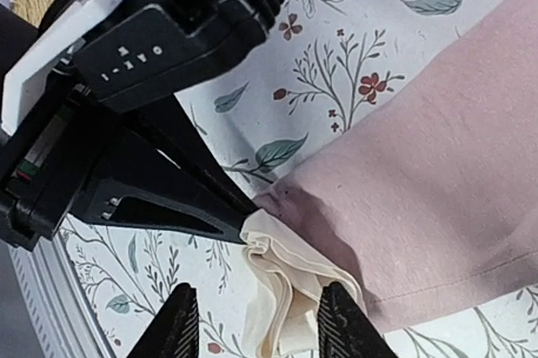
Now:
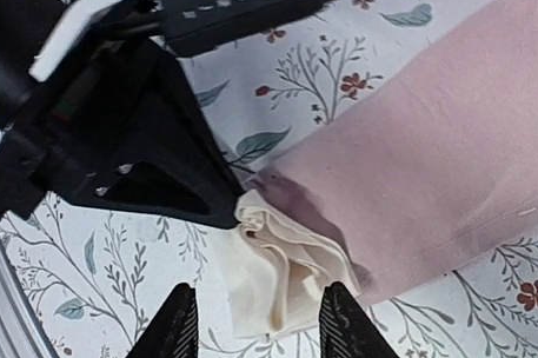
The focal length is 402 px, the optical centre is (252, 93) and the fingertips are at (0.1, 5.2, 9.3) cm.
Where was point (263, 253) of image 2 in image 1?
[268, 278]
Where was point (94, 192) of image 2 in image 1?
[101, 216]
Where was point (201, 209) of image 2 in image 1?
[209, 227]
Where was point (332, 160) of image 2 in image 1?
[344, 177]
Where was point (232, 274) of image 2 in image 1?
[248, 287]
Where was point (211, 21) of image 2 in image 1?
[126, 83]
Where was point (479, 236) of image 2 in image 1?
[498, 273]
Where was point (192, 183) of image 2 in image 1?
[185, 210]
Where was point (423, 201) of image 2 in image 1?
[440, 228]
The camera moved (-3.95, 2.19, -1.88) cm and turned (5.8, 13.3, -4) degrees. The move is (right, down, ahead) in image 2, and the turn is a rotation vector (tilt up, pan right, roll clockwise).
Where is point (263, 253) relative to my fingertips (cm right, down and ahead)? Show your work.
Same point in image 1: (268, 278)
Lens distortion: significant, but it mostly cancels in the depth
With the camera's turn undone = (268, 278) rotated by (-5.8, -13.3, 4) degrees = (156, 332)
Disparity in x = 156 − 263 = -107 px
Pixels from centre = 156 − 252 = -96 px
Depth = (focal length × move right − pixels from centre × move ahead) / disparity = (402 × (-3.95) − (-96) × (-1.88)) / (-107) = (-1587.9 − 180.48) / (-107) = -1768.38 / (-107) = 16.5 cm
Right of the camera ≈ 0.5 cm
Down from the camera ≈ 6.9 cm
Offset = (right, down, depth) − fingertips = (0.5, 6.9, 16.5) − (0.1, 5.2, 9.3) = (0.4, 1.7, 7.2) cm
Is that point where the fingertips would close? no
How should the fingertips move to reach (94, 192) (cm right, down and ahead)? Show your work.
Same point in image 1: (101, 216)
Lens distortion: significant, but it mostly cancels in the depth
With the camera's turn undone = (101, 216) rotated by (-5.8, -13.3, 4) degrees = (-39, 266)
Disparity in x = -39 − 94 = -133 px
Pixels from centre = -39 − 252 = -291 px
Depth = (focal length × move right − pixels from centre × move ahead) / disparity = (402 × (-3.95) − (-291) × (-1.88)) / (-133) = (-1587.9 − 547.08) / (-133) = -2134.98 / (-133) = 16.1 cm
Right of the camera ≈ -6.8 cm
Down from the camera ≈ 4.3 cm
Offset = (right, down, depth) − fingertips = (-6.8, 4.3, 16.1) − (0.1, 5.2, 9.3) = (-6.9, -0.9, 6.8) cm
Is that point where the fingertips would close? no
